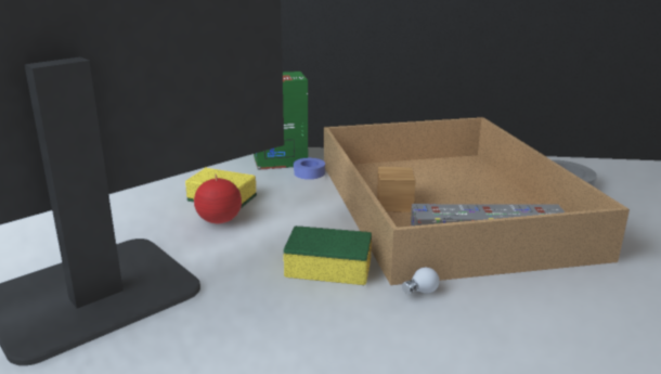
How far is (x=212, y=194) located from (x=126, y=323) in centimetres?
24.5

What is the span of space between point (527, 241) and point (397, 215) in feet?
0.687

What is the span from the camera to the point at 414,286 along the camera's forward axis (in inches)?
26.84

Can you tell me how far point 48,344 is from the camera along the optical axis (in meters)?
0.586

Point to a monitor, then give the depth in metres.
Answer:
(47, 92), 0.551 metres

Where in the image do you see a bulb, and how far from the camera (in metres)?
(422,281), 0.685 metres

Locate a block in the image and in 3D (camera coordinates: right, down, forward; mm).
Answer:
(396, 188), at (97, 1, 881)

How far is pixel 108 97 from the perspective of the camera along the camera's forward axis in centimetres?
62.1

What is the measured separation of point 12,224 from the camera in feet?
2.780

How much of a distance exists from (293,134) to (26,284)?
512mm

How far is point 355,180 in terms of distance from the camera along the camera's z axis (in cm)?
84.4

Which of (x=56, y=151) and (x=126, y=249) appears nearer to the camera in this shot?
(x=56, y=151)

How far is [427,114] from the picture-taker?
146.4 cm

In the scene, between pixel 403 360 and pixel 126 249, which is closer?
pixel 403 360

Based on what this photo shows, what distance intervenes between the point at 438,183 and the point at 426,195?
5.6 cm

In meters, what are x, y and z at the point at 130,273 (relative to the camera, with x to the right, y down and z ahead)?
(-0.246, 0.107, 0.711)

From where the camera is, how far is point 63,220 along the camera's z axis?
601mm

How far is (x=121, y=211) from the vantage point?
2.926 feet

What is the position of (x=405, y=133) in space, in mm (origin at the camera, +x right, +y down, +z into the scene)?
(136, -97, 1076)
